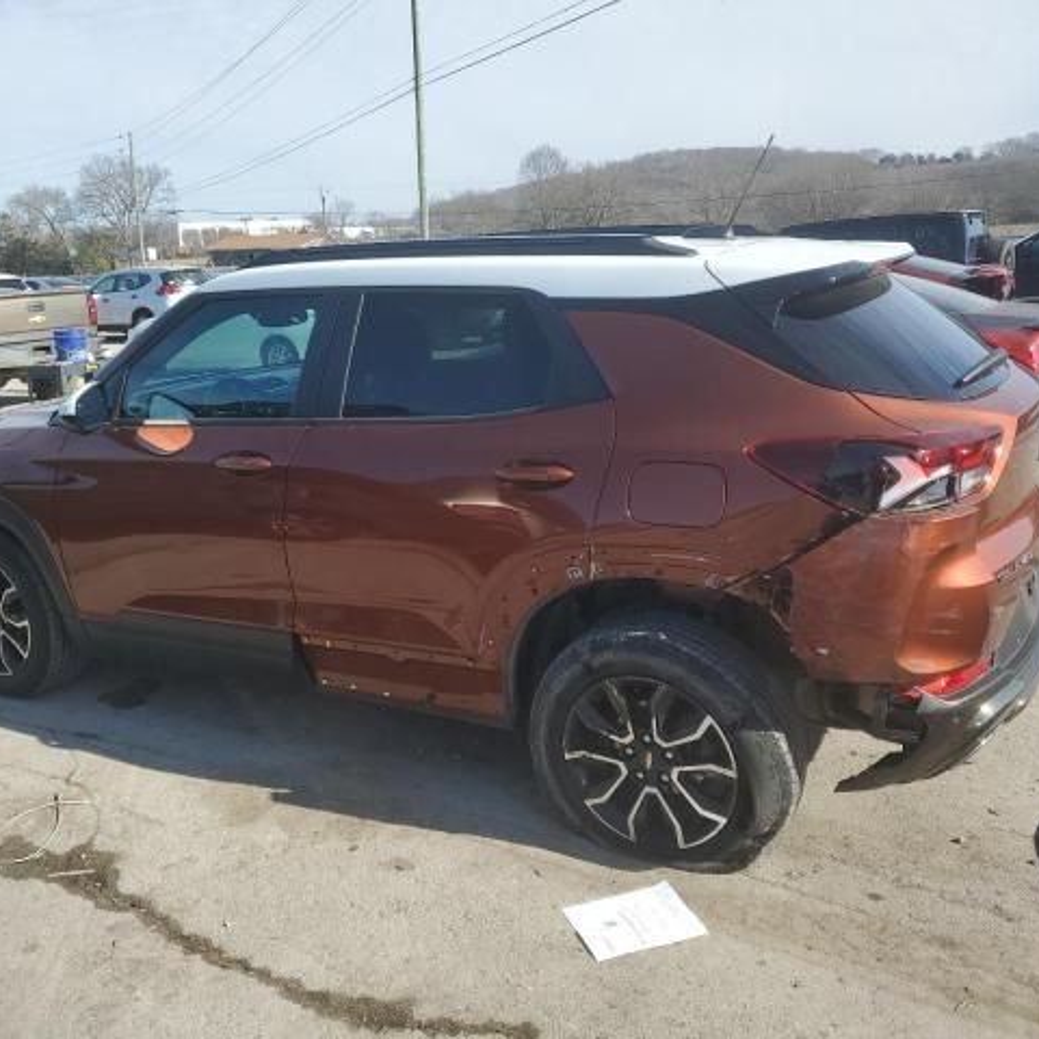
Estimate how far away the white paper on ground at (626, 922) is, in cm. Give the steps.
Opposite edges: (562, 911), (708, 932)
Physical span ~ 40.4 cm
Apparent span = sqrt((708 - 562)**2 + (932 - 911)**2) = 148 px
Focal length ~ 1100 px
Depth = focal length * physical span / apparent span = 1100 * 40.4 / 148 = 300.3 cm
